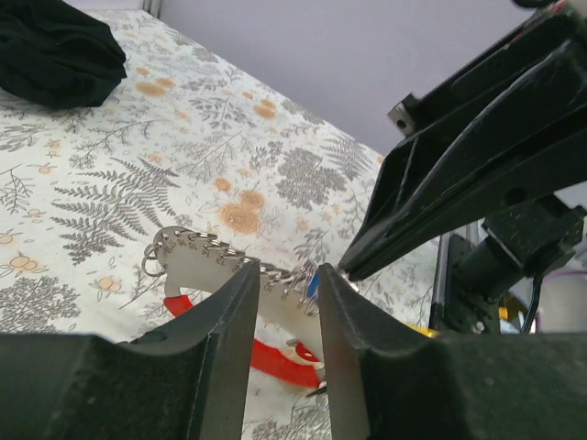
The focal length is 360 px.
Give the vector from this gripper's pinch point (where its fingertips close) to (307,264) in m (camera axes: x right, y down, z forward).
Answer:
(0.016, 0.023, 0.225)

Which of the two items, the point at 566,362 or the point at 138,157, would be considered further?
the point at 138,157

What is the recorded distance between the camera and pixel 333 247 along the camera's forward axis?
0.416 meters

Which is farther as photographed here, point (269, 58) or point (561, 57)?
point (269, 58)

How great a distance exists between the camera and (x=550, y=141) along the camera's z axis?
0.438 feet

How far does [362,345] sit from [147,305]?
243 millimetres

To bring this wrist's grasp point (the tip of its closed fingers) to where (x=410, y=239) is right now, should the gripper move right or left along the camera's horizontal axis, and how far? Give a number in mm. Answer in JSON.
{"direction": "right", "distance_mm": 56}

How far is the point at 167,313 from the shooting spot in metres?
0.274

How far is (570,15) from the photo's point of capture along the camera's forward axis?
12.4 centimetres

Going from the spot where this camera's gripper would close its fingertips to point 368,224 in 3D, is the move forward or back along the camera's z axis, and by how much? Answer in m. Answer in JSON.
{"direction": "forward", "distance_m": 0.036}

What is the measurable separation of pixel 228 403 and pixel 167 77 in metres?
0.571

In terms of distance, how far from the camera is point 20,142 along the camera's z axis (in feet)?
1.104

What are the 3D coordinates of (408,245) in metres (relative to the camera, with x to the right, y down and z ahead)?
(0.051, 0.009, 0.162)

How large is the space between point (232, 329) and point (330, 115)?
687 mm

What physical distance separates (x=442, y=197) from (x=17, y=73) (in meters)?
0.414

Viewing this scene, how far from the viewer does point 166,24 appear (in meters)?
0.769

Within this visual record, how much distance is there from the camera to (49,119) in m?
0.374

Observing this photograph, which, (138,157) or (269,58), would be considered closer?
(138,157)

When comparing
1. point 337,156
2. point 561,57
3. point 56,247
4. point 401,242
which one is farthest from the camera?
point 337,156

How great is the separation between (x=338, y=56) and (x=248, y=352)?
2.188ft

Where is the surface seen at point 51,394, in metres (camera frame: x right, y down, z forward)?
(-0.021, 0.015, 0.031)

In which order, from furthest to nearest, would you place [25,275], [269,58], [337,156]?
1. [269,58]
2. [337,156]
3. [25,275]

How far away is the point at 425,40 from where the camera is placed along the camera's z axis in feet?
2.002

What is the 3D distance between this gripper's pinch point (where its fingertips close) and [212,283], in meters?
0.060

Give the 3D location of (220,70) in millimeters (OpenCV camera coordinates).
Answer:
(-139, -285, 654)

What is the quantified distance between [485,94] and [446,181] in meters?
0.042

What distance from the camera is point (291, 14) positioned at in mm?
669
